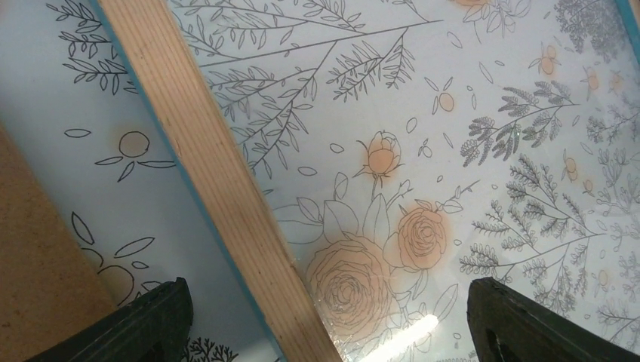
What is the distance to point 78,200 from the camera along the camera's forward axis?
0.300 ft

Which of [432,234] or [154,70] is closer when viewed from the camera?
[154,70]

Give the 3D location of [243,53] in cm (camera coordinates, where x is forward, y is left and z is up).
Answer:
(11.6, 2.8, 4.5)

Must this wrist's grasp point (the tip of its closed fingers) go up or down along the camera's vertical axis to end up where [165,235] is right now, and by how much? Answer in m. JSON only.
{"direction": "up", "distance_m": 0.017}

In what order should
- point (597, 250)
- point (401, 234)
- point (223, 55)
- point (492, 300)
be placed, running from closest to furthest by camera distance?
point (492, 300)
point (223, 55)
point (401, 234)
point (597, 250)

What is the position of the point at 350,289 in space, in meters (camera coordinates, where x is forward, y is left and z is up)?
(0.124, -0.011, -0.042)

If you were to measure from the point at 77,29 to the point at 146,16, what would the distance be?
2.3 cm

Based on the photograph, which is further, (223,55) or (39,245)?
(223,55)

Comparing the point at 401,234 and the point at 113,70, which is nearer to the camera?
the point at 113,70

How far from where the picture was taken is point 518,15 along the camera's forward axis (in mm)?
186

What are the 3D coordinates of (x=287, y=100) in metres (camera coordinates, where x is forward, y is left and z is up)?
(0.121, 0.012, 0.029)

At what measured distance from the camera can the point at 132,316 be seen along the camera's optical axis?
7.1 cm

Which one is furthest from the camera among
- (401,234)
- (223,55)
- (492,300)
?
(401,234)

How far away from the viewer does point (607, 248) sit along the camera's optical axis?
0.198 m

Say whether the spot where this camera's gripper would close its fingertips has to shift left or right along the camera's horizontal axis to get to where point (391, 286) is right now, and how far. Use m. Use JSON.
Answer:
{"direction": "right", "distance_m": 0.026}

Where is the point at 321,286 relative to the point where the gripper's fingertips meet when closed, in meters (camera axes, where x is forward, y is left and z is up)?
(0.024, 0.002, -0.004)

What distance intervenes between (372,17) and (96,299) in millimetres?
143

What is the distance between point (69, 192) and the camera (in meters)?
0.091

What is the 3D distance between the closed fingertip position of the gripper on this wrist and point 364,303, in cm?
3.6

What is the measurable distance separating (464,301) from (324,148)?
0.308 ft

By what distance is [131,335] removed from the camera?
6.9 centimetres

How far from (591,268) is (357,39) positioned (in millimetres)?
187

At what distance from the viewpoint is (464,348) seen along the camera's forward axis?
143mm

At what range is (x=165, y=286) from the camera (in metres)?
0.087

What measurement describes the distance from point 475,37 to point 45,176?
18.9cm

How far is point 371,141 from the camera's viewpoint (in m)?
0.135

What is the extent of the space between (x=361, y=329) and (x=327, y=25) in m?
0.120
